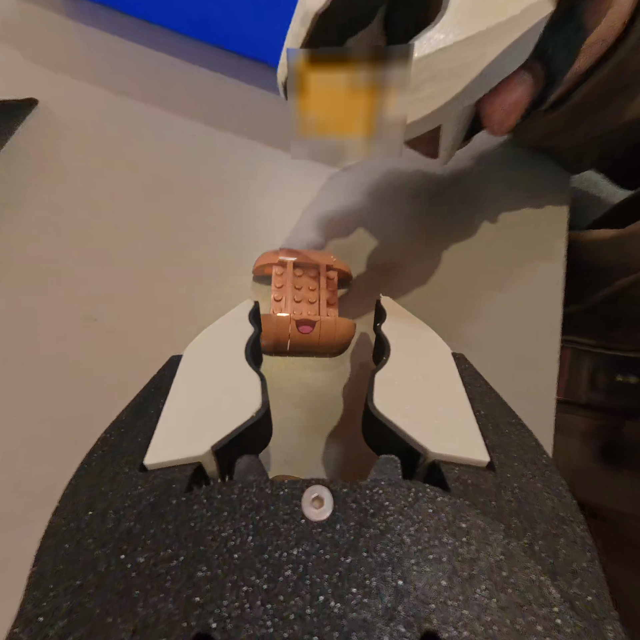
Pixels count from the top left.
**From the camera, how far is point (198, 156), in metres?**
0.196 m

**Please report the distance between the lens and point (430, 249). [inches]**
7.9 in

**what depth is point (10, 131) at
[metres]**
0.178 m

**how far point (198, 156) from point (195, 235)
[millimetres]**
69 mm

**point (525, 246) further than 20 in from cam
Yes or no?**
No

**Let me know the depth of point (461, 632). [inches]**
1.4 in

